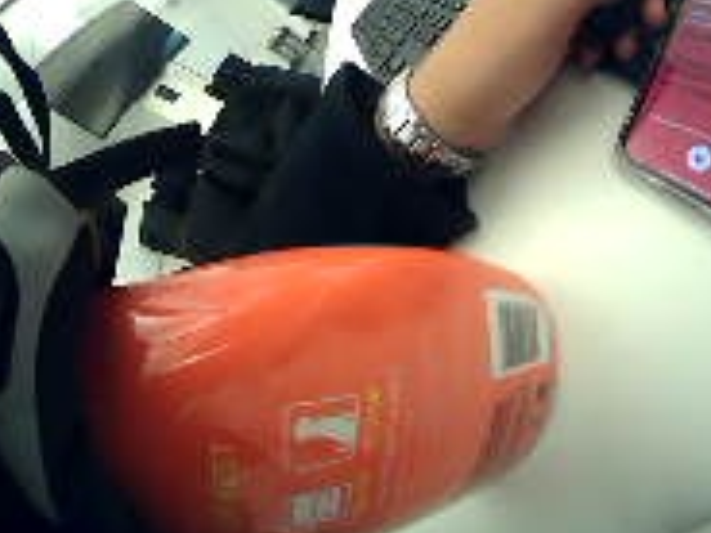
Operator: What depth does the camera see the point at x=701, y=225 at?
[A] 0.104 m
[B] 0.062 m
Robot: B
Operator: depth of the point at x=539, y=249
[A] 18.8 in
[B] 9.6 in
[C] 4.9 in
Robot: C
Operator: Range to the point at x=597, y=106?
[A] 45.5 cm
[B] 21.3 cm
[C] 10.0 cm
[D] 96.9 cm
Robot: C
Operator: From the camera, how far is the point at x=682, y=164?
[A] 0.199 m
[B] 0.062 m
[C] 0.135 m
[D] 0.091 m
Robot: B
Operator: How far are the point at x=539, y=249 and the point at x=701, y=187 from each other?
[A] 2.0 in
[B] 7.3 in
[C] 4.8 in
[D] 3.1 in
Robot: D
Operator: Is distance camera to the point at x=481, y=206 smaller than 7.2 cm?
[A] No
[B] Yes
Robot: A
